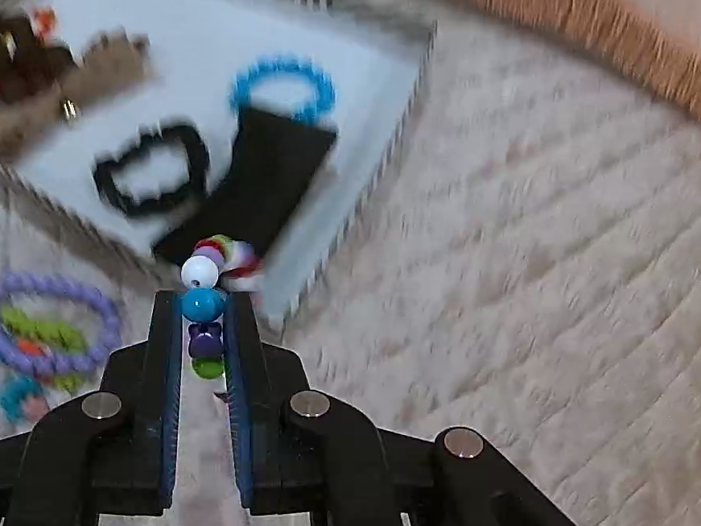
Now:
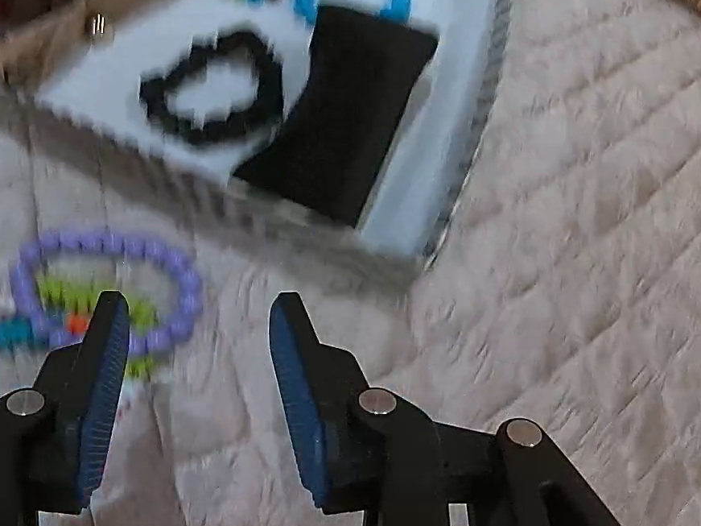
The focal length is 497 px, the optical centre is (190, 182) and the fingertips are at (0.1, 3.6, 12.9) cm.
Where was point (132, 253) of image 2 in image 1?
[73, 296]
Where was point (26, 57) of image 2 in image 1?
[9, 133]
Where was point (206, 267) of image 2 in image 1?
[128, 311]
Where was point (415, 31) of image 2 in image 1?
[319, 130]
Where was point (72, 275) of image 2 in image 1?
[28, 309]
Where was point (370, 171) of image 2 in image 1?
[259, 247]
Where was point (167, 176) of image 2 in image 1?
[101, 242]
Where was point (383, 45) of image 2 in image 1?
[280, 142]
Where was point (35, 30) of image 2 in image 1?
[18, 111]
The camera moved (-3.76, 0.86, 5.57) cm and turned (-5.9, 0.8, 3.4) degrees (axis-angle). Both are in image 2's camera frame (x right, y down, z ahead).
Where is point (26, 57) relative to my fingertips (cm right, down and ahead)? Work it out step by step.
Match in image 1: (9, 133)
Lens distortion: too large to triangulate
Depth by eye ≈ 23.7 cm
Right of the camera ≈ -8.3 cm
Down from the camera ≈ -6.3 cm
Offset = (right, down, depth) − fingertips = (-8.3, -6.3, 23.7) − (0.1, 3.6, 12.9) = (-8.4, -9.9, 10.8) cm
Would the fingertips close on that exact spot? no
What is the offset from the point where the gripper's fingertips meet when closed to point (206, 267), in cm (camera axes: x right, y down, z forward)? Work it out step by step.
Match in image 1: (128, 311)
Lens distortion: small
With the camera's turn undone = (128, 311) rotated by (5.9, -0.8, -3.4) degrees = (128, 261)
Parallax in x = 128 − 206 = -78 px
Pixels from centre = 128 − 190 = -62 px
Depth = (focal length × move right − pixels from centre × move ahead) ÷ parallax = (497 × (-3.76) − (-62) × 5.57) ÷ (-78) = (-1868.72 − (-345.34)) ÷ (-78) = -1523.38 ÷ (-78) = 19.5 cm
Right of the camera = (x − centre x) × depth ÷ focal length = (206 − 190) × 19.5 ÷ 497 = 0.6 cm
Down from the camera = (y − centre y) × depth ÷ focal length = (267 − 182) × 19.5 ÷ 497 = 3.3 cm
Offset = (right, down, depth) − fingertips = (0.6, 3.3, 19.5) − (0.1, 3.6, 12.9) = (0.5, -0.3, 6.6) cm
Would the fingertips close on that exact spot? no
